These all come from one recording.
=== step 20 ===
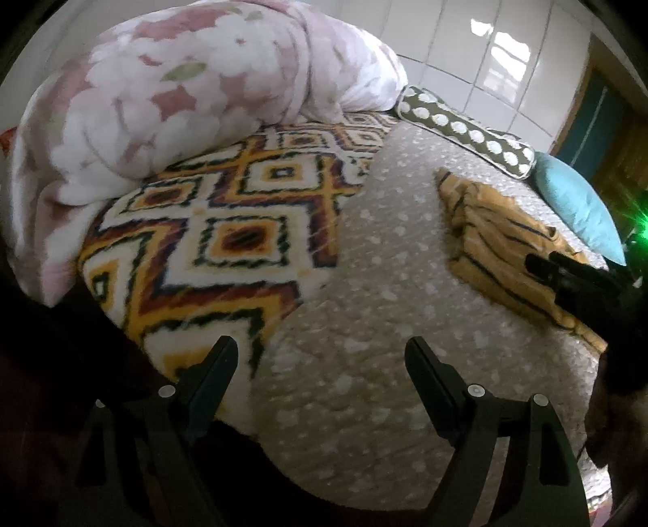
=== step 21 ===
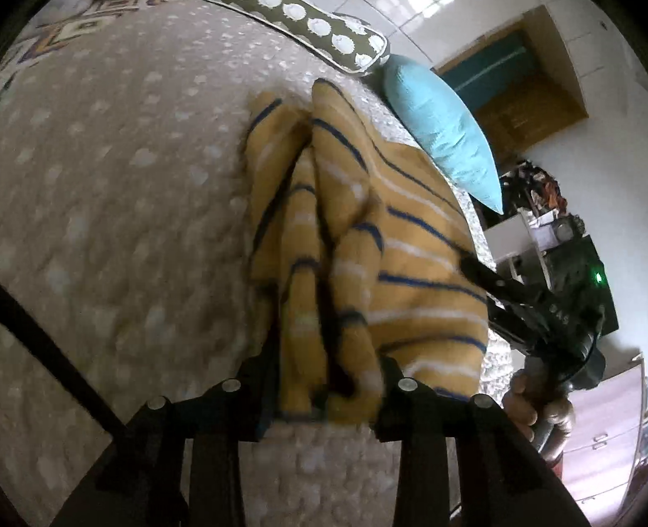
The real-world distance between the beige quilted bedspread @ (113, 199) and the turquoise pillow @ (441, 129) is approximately fifty-two centimetres.
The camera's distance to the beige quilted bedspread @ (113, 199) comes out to ten centimetres.
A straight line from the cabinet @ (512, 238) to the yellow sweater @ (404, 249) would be one hundred eighty-nine centimetres long.
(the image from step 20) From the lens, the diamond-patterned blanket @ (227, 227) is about twenty-two centimetres away.
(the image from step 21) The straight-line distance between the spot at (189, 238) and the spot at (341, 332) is nine centimetres.
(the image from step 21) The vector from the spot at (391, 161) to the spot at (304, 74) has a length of twenty-five centimetres.
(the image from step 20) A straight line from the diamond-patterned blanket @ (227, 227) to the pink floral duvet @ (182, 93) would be eighteen centimetres long.
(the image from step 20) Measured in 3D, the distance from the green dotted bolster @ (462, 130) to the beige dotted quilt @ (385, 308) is sixty centimetres.
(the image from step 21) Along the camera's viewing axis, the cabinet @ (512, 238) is one hundred forty-eight centimetres out.
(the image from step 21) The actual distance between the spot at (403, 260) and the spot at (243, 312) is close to nine centimetres.
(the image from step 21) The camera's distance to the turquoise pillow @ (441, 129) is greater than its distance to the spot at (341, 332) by thirty-three centimetres.
